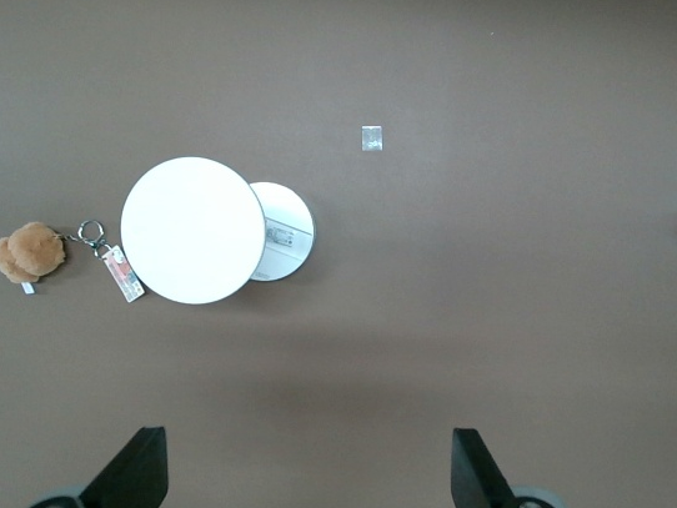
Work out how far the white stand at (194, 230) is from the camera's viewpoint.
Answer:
38.4 cm.
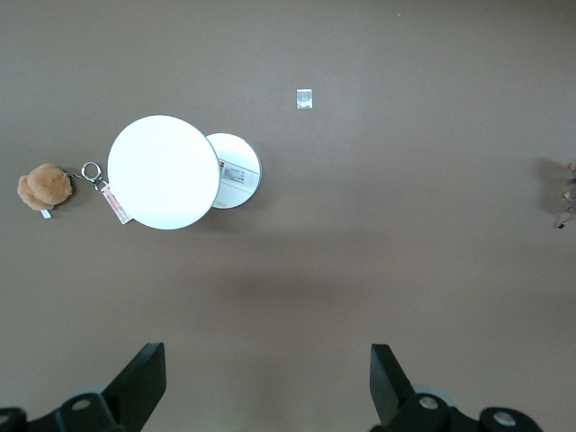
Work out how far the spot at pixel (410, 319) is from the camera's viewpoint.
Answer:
62.4 cm.
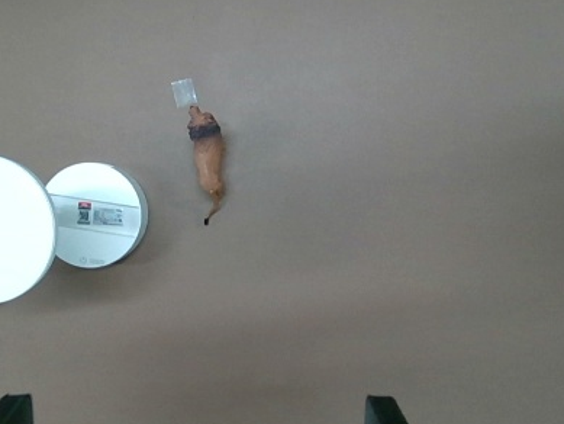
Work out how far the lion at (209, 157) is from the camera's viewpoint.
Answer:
59.6 cm.
